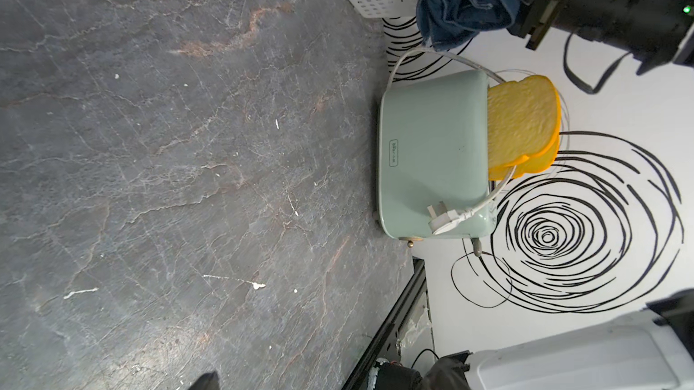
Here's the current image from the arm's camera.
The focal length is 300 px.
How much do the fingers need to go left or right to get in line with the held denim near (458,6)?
Around 16.3 cm to the right.

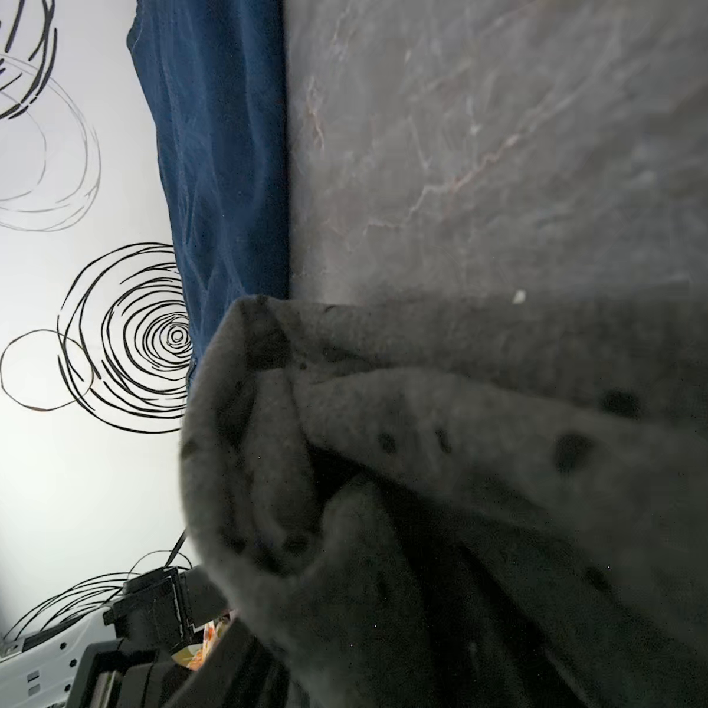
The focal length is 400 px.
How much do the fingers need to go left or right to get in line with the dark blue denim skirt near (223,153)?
Around 7.2 cm to the left.

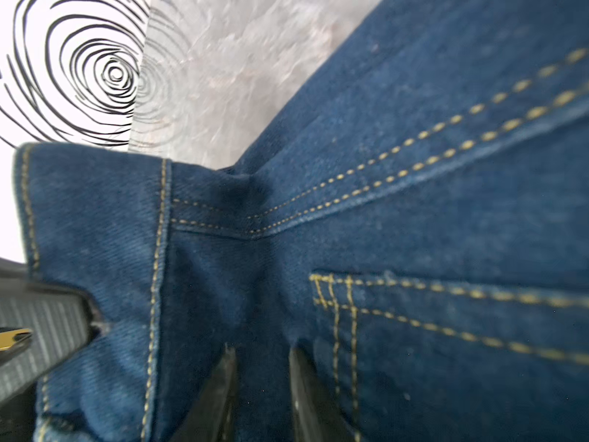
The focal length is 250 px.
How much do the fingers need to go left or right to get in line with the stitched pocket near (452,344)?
Around 4.1 cm to the right.

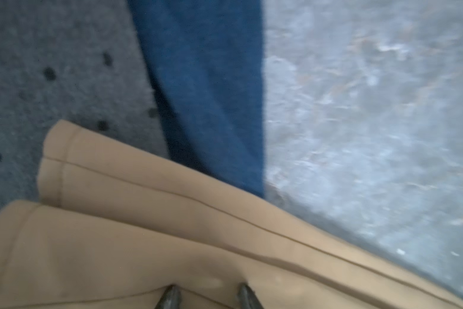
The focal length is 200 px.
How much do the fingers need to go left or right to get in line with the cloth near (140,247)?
Around 3.3 cm to the left.

